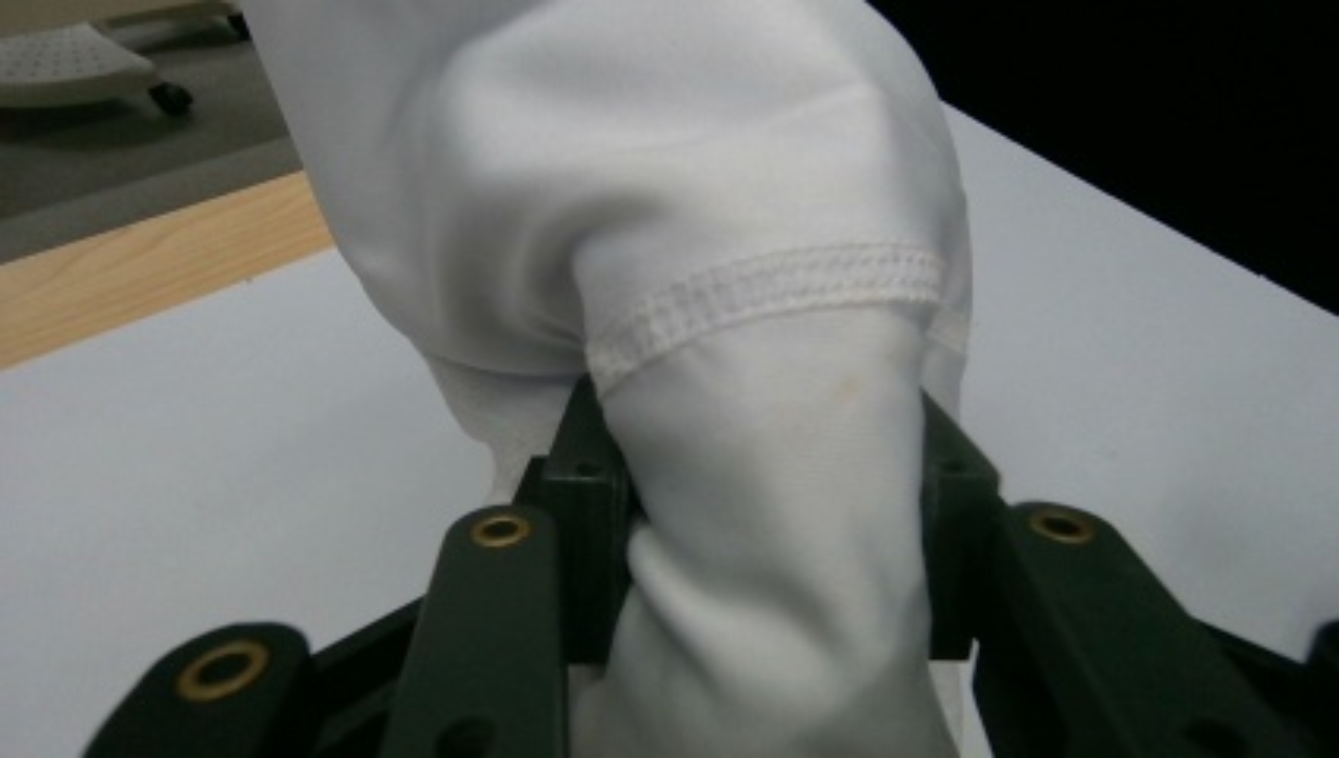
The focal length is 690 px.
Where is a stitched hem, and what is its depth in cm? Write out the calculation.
Location: (847, 276)
Endpoints: (587, 350), (934, 254)
Span in the image = √((934 - 587)² + (350 - 254)²) = 360 px
Actual span ≈ 4.0 cm
Distance from the camera = focal length · actual span / span in the image = 690 · 4.0 / 360 = 7.7 cm
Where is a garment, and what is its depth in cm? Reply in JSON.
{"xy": [639, 187], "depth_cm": 7.3}
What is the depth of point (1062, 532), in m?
0.075
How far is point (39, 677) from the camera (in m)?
0.185
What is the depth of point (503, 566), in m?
0.067
